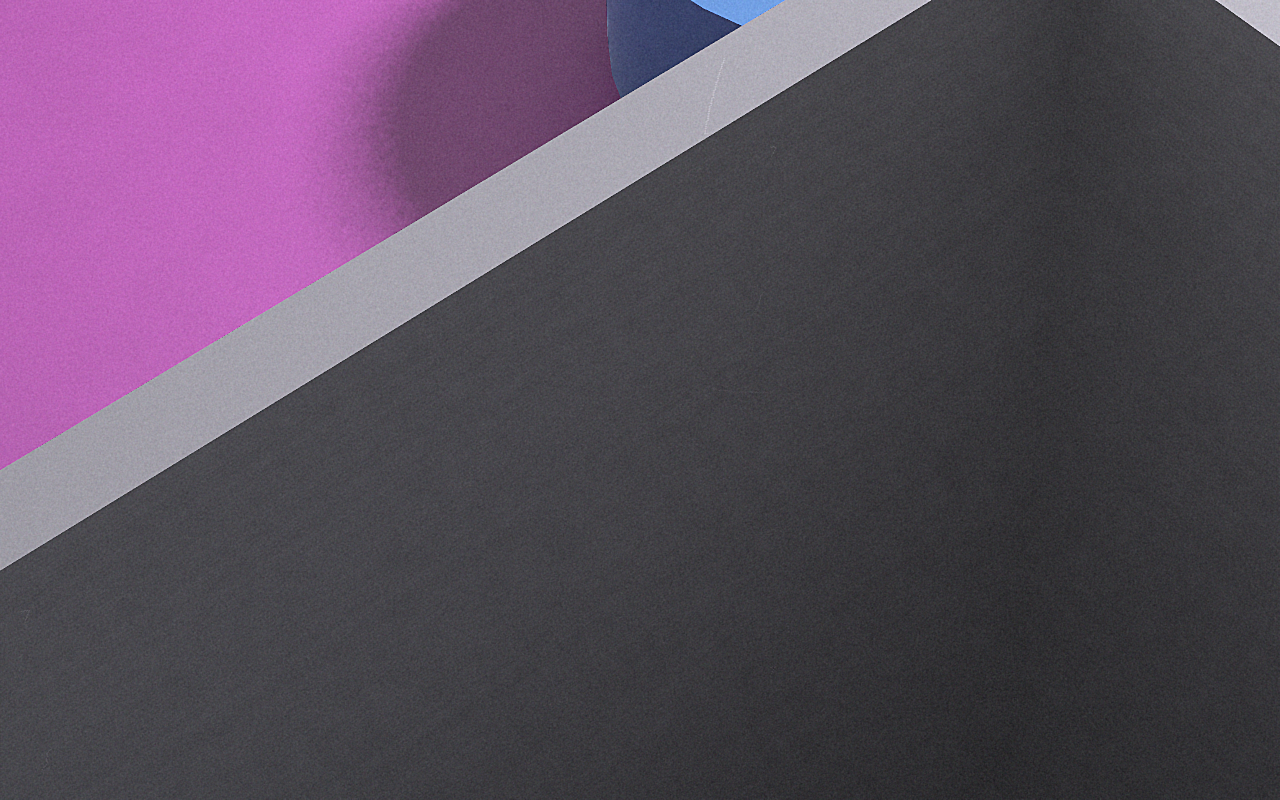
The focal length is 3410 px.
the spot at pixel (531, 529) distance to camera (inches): 15
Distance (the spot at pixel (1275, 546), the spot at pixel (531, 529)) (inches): 4
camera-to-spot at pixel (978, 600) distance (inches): 19
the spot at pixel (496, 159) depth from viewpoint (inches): 26
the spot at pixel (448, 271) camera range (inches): 14
